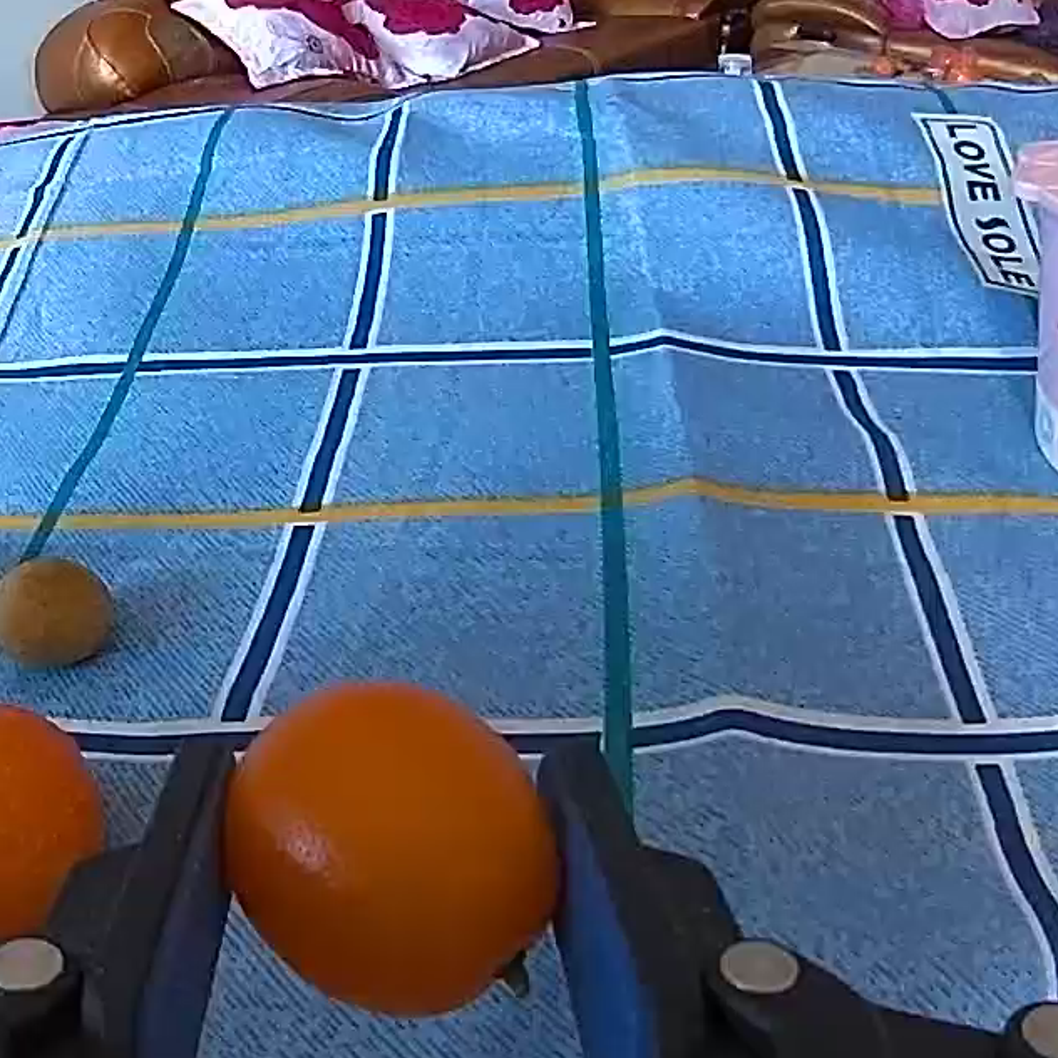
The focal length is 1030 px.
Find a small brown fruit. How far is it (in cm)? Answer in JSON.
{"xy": [47, 616], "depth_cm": 22.6}
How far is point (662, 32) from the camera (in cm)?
277.5
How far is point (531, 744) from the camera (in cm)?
19.5
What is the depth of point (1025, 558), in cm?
21.8
